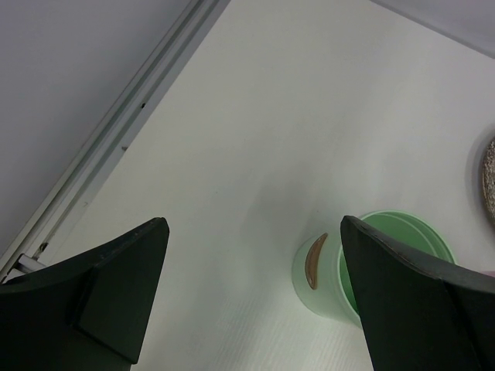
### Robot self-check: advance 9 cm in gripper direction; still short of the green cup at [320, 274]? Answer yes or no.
no

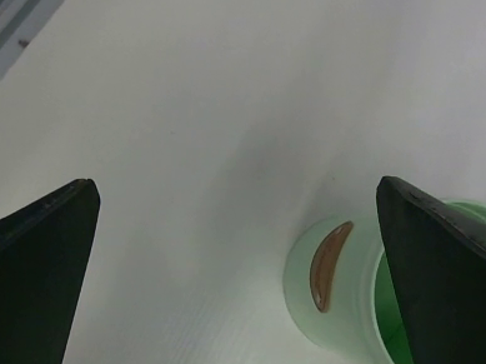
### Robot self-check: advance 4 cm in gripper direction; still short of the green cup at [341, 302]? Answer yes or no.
no

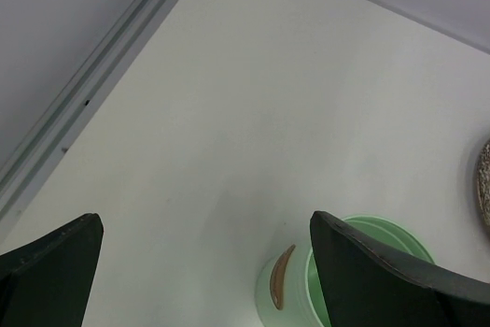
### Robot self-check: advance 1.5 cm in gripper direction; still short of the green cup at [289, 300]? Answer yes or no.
yes

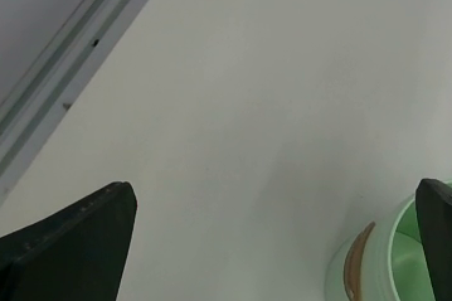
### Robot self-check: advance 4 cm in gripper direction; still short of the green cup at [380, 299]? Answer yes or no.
no

